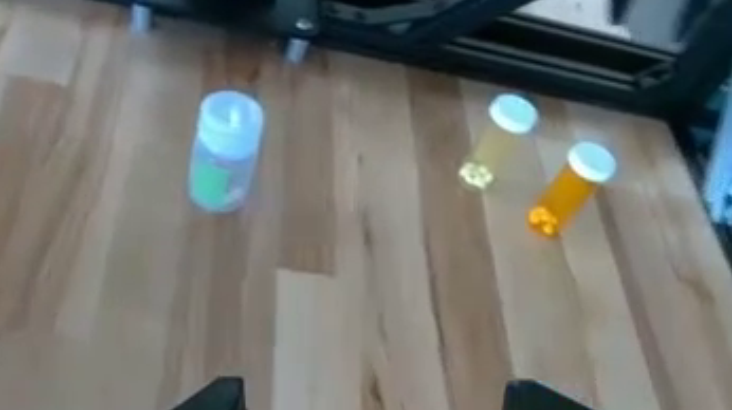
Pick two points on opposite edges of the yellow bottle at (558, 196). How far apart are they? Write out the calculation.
Physical size: about 6.3 cm
Edge pixels: (531, 226), (605, 148)
Apparent size = sqrt((605 - 531)^2 + (226 - 148)^2) = 108 px
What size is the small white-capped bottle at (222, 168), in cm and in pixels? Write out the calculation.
Physical size: about 6.6 cm
Edge pixels: (214, 213), (236, 92)
Apparent size = sqrt((236 - 214)^2 + (213 - 92)^2) = 123 px
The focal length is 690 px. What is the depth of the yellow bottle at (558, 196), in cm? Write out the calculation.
Depth = focal length * physical size / apparent size = 690 * 6.3 / 108 = 40.2 cm
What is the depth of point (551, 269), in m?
0.415
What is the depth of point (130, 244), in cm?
35.0
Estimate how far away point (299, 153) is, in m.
0.417
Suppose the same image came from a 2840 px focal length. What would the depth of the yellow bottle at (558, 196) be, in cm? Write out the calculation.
Depth = focal length * physical size / apparent size = 2840 * 6.3 / 108 = 165.7 cm
